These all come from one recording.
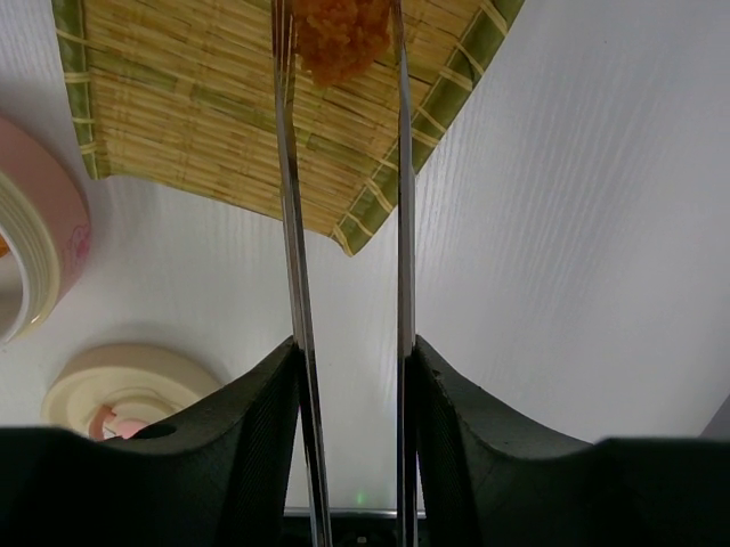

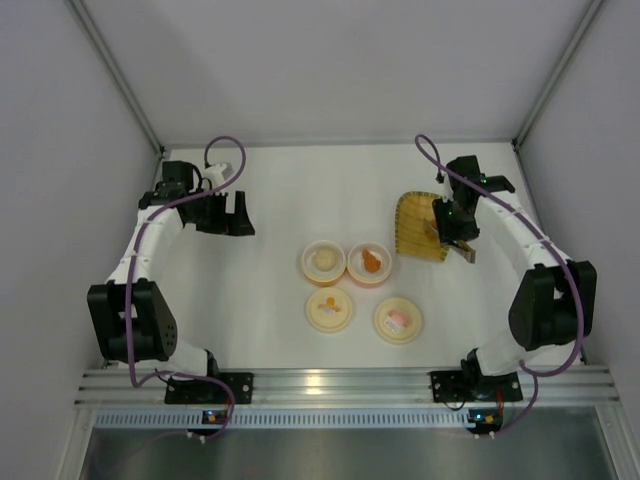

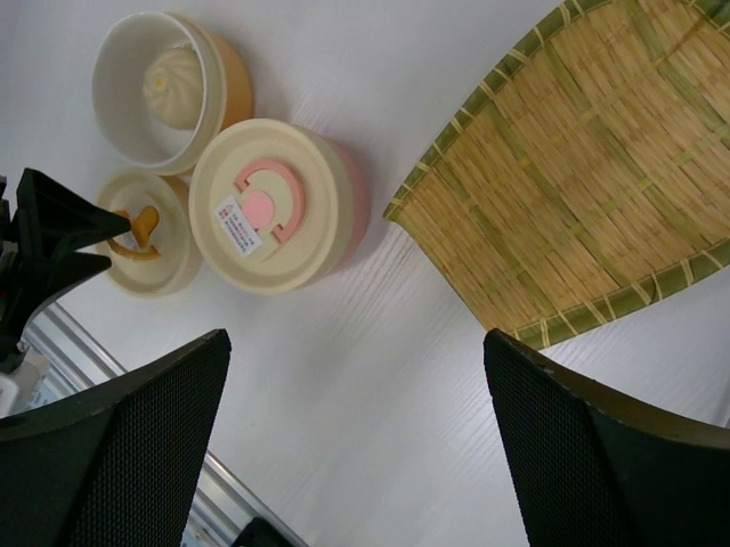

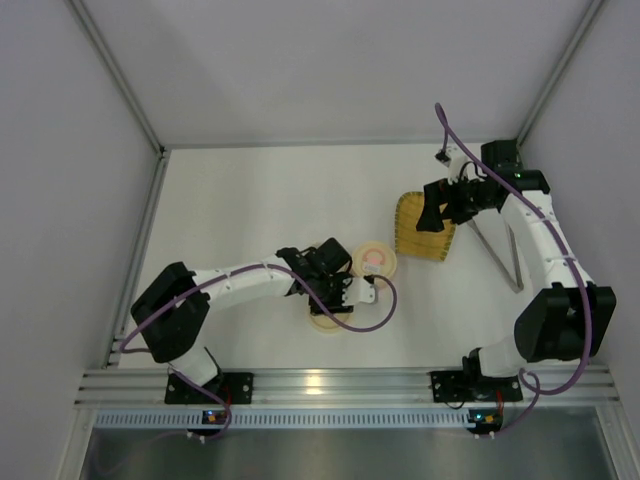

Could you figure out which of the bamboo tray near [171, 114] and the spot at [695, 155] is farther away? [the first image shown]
the spot at [695, 155]
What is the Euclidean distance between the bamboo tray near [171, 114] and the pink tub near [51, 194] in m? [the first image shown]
approx. 0.068 metres
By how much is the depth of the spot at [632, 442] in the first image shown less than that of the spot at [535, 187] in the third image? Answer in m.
0.252 metres
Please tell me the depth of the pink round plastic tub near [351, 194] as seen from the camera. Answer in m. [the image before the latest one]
approx. 0.294 metres
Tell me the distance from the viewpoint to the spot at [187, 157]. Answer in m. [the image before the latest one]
approx. 0.321 metres
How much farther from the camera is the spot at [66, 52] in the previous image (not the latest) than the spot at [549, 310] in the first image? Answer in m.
0.129 metres
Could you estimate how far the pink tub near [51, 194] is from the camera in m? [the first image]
approx. 0.199 metres
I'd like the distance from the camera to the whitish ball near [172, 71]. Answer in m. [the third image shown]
approx. 0.310 metres
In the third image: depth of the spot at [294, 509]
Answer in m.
approx. 0.401 metres
